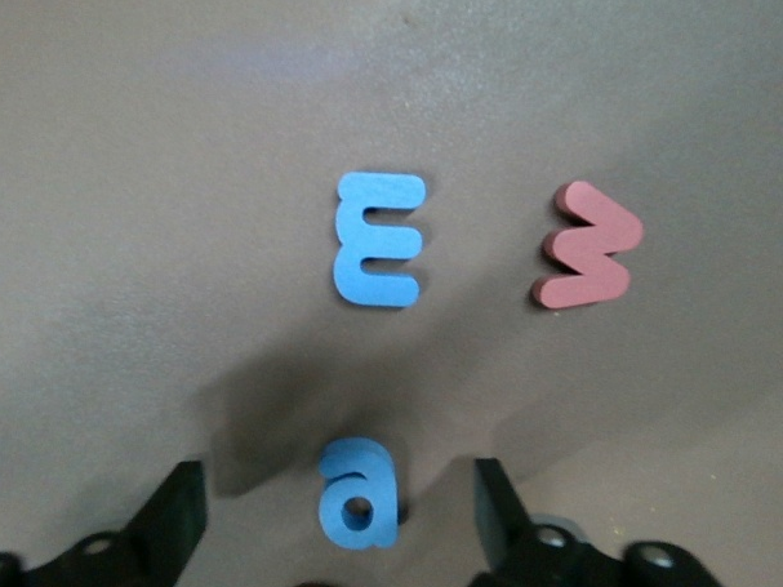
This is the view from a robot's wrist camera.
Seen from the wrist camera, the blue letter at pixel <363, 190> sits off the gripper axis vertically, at nine centimetres up.
